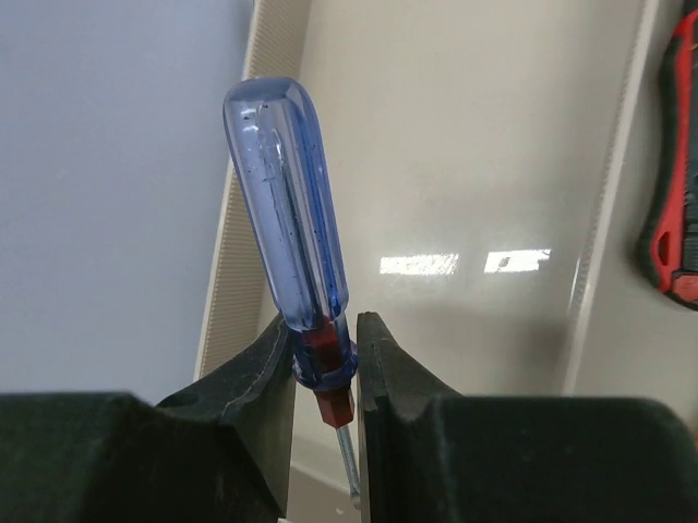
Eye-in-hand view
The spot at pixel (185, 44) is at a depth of 0.455 meters.
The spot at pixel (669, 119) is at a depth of 0.208 meters.
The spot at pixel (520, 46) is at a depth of 0.185 meters.
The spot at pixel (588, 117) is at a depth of 0.171 meters.
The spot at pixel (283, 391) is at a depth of 0.105 meters.
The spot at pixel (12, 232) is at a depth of 0.320 meters.
